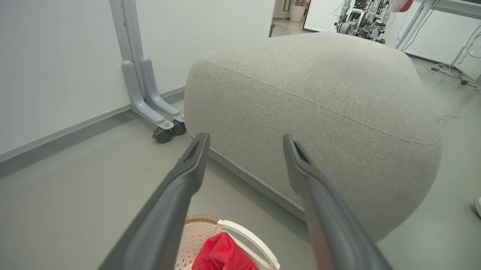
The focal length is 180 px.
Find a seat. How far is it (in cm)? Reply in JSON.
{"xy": [319, 86], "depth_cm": 33.3}
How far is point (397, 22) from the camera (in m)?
2.965
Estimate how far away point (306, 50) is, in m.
0.474
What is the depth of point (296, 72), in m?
0.365
